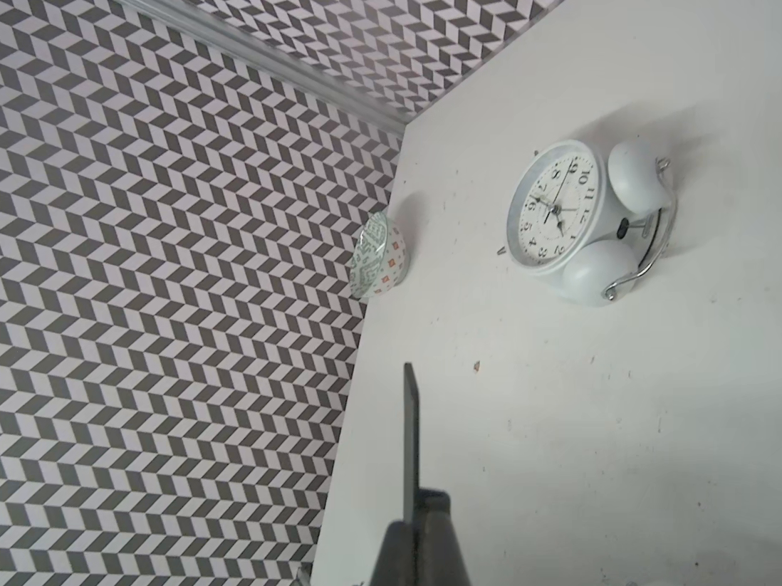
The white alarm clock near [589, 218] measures 0.11 m across.
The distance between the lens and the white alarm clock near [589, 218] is 0.32 m.
